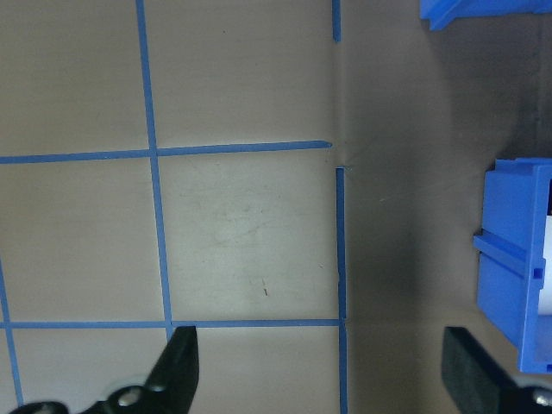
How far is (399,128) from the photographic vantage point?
490 mm

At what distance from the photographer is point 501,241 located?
452 mm

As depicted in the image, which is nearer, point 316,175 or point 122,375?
point 316,175

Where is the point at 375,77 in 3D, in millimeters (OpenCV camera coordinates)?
(116, -158, 483)

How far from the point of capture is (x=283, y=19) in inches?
18.98

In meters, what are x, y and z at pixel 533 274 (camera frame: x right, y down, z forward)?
(0.245, 0.065, 0.384)

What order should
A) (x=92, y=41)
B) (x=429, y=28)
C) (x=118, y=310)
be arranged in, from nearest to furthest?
(x=429, y=28), (x=92, y=41), (x=118, y=310)

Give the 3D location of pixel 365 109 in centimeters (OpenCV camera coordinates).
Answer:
(10.5, -12.1, 49.0)

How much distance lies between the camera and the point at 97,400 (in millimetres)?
588

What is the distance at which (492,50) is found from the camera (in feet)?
1.534

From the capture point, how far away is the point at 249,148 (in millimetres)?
510

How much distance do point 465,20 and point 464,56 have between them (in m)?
0.041

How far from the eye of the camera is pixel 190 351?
133 millimetres

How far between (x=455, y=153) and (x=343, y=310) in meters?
0.246

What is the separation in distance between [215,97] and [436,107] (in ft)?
0.895

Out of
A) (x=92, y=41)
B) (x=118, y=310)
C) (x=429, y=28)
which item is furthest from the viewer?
(x=118, y=310)

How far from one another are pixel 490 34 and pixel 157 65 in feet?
1.321

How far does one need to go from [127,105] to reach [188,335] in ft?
1.478

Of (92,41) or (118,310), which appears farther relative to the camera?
(118,310)

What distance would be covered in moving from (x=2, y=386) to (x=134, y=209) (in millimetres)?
355

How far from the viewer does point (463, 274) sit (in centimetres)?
51.2

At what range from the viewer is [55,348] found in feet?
1.901
